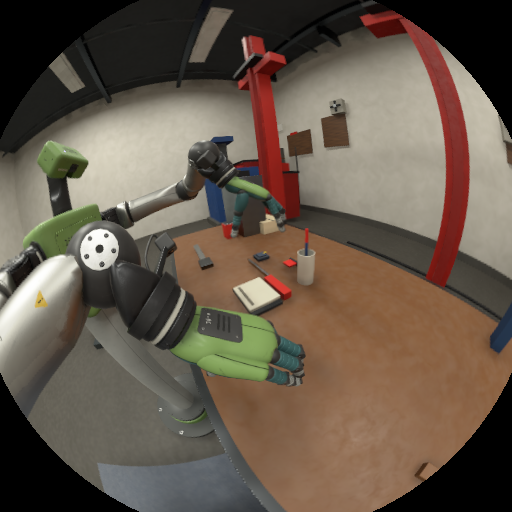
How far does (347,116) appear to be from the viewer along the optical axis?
3044 mm

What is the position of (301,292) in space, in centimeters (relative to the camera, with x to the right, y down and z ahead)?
(17.4, 13.9, 62.2)

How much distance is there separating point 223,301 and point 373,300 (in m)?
0.570

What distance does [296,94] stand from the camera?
397.2cm

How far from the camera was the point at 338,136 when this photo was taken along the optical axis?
357.4 centimetres

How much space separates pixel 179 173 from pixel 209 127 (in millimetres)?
2200

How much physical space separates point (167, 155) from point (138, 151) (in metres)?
1.158

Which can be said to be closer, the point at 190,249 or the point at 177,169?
the point at 190,249

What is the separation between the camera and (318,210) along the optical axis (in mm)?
5417

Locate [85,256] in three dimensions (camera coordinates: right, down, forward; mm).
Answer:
(-110, 0, 70)

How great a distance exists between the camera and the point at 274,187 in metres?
2.497

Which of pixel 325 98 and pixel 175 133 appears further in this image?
pixel 175 133

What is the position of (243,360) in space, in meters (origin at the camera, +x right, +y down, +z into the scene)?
(-0.010, 0.088, 0.123)

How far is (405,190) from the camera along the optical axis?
2635 mm

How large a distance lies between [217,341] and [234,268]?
2.381ft

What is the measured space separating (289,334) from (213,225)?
4.970 meters

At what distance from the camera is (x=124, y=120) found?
3368 millimetres

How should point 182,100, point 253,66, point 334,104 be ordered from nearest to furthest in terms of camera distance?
point 253,66
point 334,104
point 182,100

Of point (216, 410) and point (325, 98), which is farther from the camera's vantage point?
point (325, 98)

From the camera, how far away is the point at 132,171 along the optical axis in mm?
4385

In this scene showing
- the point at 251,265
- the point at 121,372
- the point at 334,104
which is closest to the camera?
the point at 251,265

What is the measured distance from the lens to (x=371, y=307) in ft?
1.577

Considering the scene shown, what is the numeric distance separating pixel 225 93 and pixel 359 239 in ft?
24.366
